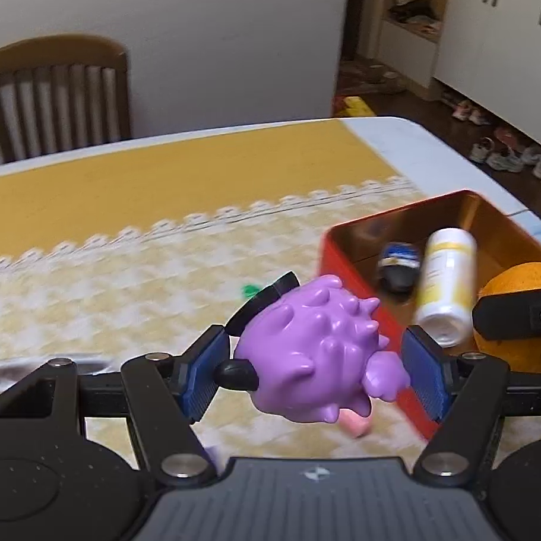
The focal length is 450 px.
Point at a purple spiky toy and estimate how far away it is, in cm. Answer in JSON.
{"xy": [315, 355], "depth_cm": 12.3}
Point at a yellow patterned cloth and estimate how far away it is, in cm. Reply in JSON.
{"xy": [24, 307], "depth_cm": 32.9}
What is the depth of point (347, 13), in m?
2.986
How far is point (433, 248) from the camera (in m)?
0.381
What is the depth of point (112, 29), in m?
1.010
